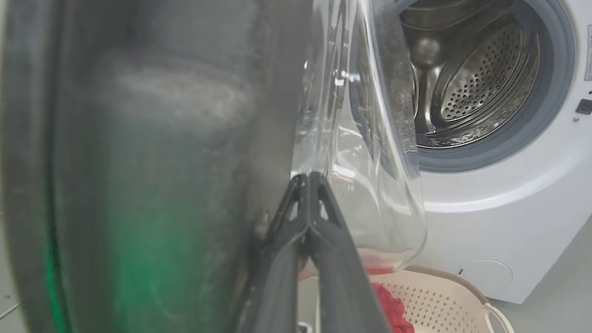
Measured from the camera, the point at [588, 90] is 41 centimetres away.
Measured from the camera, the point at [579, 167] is 45 centimetres away.
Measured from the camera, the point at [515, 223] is 54 centimetres away.
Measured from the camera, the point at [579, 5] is 37 centimetres away.
